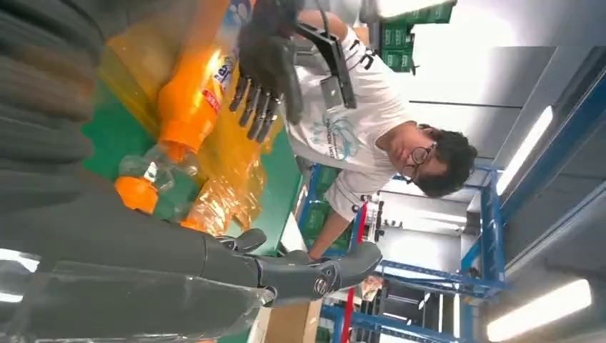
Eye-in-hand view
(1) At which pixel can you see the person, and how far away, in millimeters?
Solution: (372, 128), 980 mm
